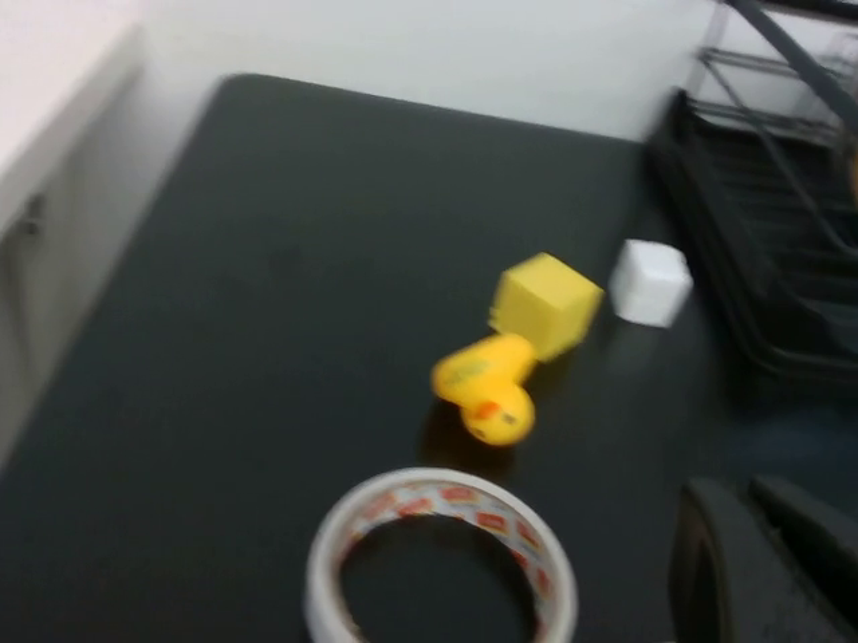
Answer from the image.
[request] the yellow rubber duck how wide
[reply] 42 mm
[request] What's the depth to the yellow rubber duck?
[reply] 374 mm
